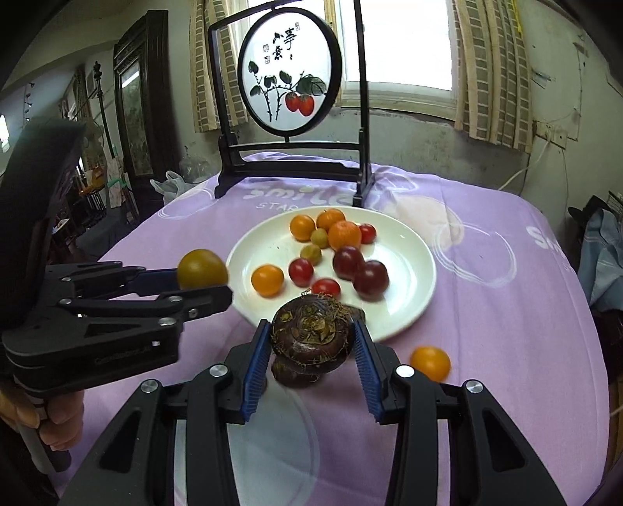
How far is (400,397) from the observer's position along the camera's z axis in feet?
0.221

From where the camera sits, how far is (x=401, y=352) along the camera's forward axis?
0.708ft

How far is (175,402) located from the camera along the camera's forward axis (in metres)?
0.062

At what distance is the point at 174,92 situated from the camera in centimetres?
106.9

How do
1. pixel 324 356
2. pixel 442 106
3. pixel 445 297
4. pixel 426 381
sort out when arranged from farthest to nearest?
pixel 442 106 → pixel 445 297 → pixel 324 356 → pixel 426 381

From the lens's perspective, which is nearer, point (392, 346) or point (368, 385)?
point (368, 385)

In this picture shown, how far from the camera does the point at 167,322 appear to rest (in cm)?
8.5

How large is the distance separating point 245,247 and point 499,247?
0.396 m

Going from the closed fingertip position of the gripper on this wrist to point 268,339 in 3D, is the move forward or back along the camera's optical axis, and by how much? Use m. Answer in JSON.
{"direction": "back", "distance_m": 0.018}

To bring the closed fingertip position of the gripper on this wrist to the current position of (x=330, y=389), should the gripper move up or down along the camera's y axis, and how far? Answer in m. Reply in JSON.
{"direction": "down", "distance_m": 0.076}

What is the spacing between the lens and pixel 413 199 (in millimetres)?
425

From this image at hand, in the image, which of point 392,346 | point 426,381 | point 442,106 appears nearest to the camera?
point 426,381

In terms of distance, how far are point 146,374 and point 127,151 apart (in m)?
1.893

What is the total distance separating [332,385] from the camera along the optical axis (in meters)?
0.199

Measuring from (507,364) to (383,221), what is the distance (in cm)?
26.3

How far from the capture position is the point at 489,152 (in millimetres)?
740

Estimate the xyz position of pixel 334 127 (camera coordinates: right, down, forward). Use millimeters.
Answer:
(100, -638, 980)

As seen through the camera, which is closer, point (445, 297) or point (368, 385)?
point (368, 385)

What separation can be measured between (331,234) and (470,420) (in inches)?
11.35

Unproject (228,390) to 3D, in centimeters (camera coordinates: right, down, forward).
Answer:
(-2.9, 4.3, 7.1)

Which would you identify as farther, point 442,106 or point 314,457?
point 442,106

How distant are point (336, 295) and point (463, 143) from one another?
984 millimetres

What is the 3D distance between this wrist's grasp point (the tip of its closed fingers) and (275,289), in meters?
0.145

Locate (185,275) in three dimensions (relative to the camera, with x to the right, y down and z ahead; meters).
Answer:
(-0.084, 0.007, 0.144)

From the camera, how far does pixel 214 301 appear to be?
139 mm

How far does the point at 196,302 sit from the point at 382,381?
0.339ft

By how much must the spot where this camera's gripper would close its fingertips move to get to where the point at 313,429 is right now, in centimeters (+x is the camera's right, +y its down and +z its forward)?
(-0.1, 10.2, 3.9)
